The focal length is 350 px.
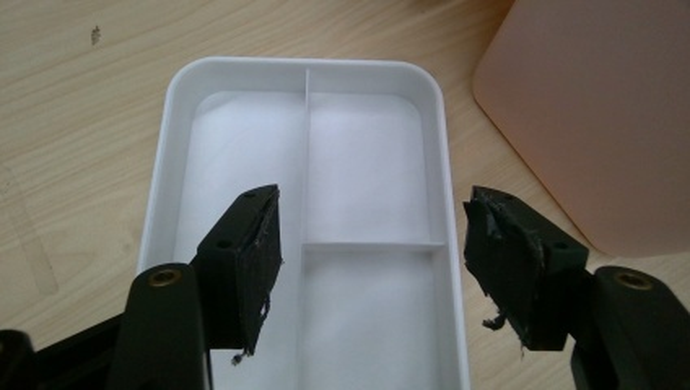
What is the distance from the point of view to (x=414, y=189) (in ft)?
0.708

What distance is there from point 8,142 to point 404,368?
0.886 feet

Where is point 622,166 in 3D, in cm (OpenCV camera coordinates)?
(12.6, -1.3, 15.9)

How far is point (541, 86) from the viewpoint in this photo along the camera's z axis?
0.177 m

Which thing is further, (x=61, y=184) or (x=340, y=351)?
(x=61, y=184)

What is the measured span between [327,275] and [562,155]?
0.468 ft

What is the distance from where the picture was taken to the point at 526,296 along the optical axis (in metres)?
0.075

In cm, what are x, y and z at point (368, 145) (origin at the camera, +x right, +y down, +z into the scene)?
(1.5, -3.2, 22.4)

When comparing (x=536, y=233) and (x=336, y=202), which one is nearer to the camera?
(x=536, y=233)

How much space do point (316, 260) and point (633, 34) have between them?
17.1cm

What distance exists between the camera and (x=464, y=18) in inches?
10.13

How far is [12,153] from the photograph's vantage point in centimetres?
21.4

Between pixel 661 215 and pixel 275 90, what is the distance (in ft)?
0.703

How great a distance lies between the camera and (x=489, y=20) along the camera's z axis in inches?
10.15

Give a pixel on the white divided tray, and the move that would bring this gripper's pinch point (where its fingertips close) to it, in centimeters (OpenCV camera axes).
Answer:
[326, 80], offset (-2.2, -8.1, 11.2)

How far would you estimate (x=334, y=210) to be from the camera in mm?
210

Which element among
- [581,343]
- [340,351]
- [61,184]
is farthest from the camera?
[61,184]

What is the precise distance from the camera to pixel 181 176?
0.689 feet
